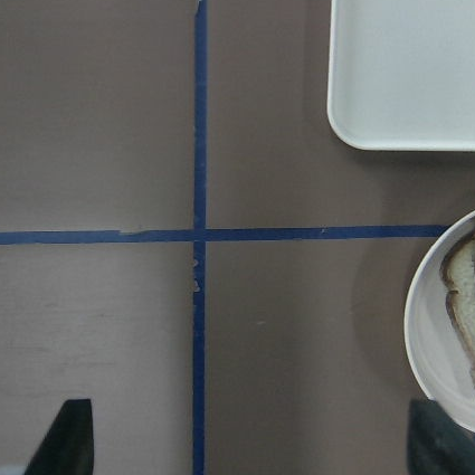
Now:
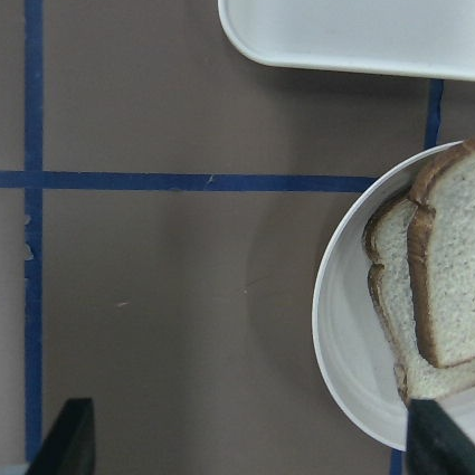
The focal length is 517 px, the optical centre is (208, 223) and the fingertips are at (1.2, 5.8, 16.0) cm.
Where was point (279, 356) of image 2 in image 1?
[379, 361]
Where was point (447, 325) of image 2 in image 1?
out of view
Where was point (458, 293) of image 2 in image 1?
out of view
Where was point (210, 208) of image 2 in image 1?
[323, 251]
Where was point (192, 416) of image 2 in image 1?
[314, 405]
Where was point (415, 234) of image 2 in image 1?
out of view
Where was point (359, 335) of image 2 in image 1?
[441, 346]
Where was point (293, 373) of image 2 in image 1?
[391, 375]
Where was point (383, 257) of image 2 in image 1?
[457, 285]
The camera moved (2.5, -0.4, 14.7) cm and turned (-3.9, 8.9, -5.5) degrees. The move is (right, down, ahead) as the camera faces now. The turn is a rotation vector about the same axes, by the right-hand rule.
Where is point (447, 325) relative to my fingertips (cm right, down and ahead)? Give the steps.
Match in image 1: out of view, so can't triangulate
Estimated depth ≈ 27.5 cm
Right of the camera = (x − centre x) × depth ÷ focal length = (447 − 208) × 27.5 ÷ 517 = 12.7 cm
Down from the camera = (y − centre y) × depth ÷ focal length = (325 − 223) × 27.5 ÷ 517 = 5.4 cm
Offset = (right, down, depth) − fingertips = (12.7, 5.4, 27.5) − (1.2, 5.8, 16.0) = (11.5, -0.4, 11.5) cm
Is that point where the fingertips would close? no
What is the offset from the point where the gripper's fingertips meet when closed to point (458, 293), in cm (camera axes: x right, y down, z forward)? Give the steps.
Match in image 1: out of view, so can't triangulate
Estimated depth ≈ 27.1 cm
Right of the camera = (x − centre x) × depth ÷ focal length = (458 − 208) × 27.1 ÷ 517 = 13.1 cm
Down from the camera = (y − centre y) × depth ÷ focal length = (293 − 223) × 27.1 ÷ 517 = 3.7 cm
Offset = (right, down, depth) − fingertips = (13.1, 3.7, 27.1) − (1.2, 5.8, 16.0) = (11.9, -2.1, 11.1) cm
Is that point where the fingertips would close? no
